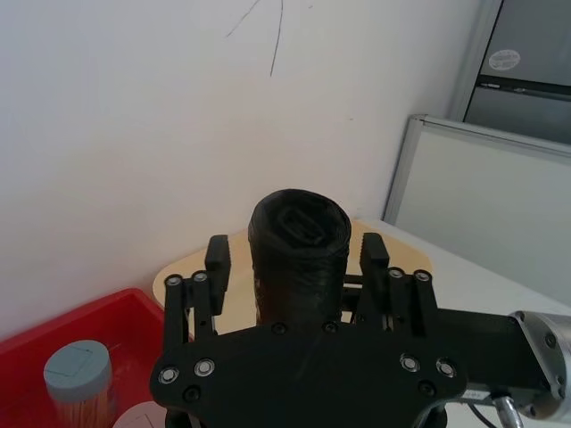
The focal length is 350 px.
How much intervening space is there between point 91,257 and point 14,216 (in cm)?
8.7

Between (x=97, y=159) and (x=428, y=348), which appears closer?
(x=428, y=348)

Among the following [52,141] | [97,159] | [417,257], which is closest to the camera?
[52,141]

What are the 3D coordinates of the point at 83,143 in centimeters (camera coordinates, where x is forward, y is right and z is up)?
(32.6, -18.8, 6.7)

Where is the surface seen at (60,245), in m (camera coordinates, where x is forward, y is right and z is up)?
(0.345, -0.222, -0.030)

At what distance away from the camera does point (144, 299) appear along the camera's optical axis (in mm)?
406

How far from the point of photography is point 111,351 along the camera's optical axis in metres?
0.406

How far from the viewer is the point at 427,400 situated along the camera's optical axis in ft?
0.318

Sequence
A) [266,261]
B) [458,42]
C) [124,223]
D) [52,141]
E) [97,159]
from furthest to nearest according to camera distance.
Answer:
[458,42] > [124,223] > [97,159] > [52,141] > [266,261]

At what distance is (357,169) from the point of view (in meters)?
0.703

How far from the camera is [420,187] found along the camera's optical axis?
79.5 centimetres

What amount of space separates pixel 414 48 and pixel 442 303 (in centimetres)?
46.8

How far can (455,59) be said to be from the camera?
785mm

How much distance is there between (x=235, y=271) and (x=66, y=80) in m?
0.358

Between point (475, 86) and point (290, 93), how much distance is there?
56.2cm

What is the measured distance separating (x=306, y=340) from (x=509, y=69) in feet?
2.907

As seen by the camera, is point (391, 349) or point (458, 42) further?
point (458, 42)

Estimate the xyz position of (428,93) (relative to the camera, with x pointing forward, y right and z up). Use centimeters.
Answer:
(77.1, 31.8, 26.9)

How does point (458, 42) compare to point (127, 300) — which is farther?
point (458, 42)

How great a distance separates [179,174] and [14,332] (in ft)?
0.770

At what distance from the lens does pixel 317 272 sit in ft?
0.494

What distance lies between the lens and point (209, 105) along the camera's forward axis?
16.00 inches

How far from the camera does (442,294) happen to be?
0.593m
